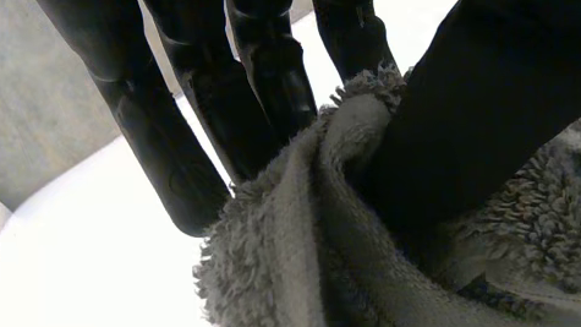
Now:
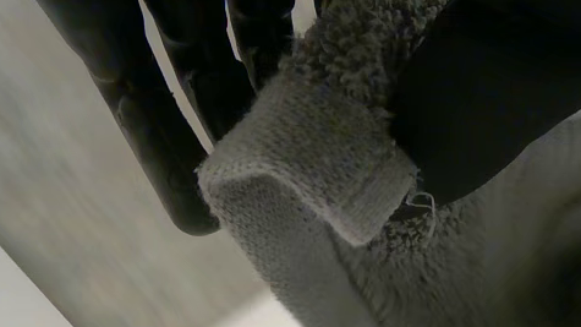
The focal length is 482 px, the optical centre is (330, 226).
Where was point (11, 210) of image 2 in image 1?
out of view
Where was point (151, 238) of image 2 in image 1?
[13, 45]
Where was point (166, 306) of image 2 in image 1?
[42, 126]
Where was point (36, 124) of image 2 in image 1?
out of view
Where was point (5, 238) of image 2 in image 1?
out of view
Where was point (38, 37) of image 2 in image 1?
out of view
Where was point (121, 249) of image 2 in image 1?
out of view
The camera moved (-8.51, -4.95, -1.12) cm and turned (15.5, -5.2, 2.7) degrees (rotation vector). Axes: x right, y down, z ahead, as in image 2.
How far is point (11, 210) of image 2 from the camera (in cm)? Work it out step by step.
In image 1: out of view, so can't triangulate
Depth ≈ 58.0 cm
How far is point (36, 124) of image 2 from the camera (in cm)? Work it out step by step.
In image 1: out of view, so can't triangulate
Depth ≈ 56.8 cm
